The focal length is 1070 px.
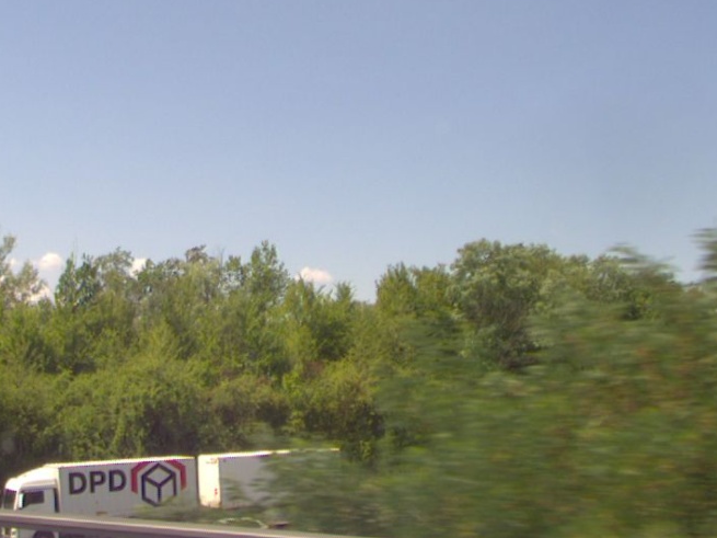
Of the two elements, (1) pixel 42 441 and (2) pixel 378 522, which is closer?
(2) pixel 378 522

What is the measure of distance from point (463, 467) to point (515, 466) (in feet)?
2.27

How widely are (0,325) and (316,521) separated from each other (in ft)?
192

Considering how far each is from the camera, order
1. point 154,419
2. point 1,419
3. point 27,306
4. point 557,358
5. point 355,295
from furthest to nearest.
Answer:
point 355,295 → point 27,306 → point 154,419 → point 1,419 → point 557,358

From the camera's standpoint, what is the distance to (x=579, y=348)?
32.6 ft

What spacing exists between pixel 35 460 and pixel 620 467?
52.1 metres

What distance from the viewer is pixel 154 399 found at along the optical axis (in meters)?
59.1

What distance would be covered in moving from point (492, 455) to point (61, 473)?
45.8m

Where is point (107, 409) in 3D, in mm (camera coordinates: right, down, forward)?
(-14329, 7636, 60012)

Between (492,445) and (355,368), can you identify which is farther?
(355,368)

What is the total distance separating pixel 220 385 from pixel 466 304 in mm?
21703

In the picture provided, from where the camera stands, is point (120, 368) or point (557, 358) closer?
point (557, 358)

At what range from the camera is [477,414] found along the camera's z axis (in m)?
8.32

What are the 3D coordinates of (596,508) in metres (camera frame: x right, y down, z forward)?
(1.88, 1.88, 9.08)

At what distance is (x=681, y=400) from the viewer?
10589mm

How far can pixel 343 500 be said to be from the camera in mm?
9677

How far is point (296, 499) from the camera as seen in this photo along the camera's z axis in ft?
36.1

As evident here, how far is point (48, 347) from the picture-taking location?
6426cm

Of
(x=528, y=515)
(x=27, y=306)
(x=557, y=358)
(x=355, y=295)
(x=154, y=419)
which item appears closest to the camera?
(x=528, y=515)

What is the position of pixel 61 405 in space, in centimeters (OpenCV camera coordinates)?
(-1690, 741, 5934)

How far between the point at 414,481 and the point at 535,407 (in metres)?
1.17

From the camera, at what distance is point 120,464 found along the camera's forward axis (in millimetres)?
52248

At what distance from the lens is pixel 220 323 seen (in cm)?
7005
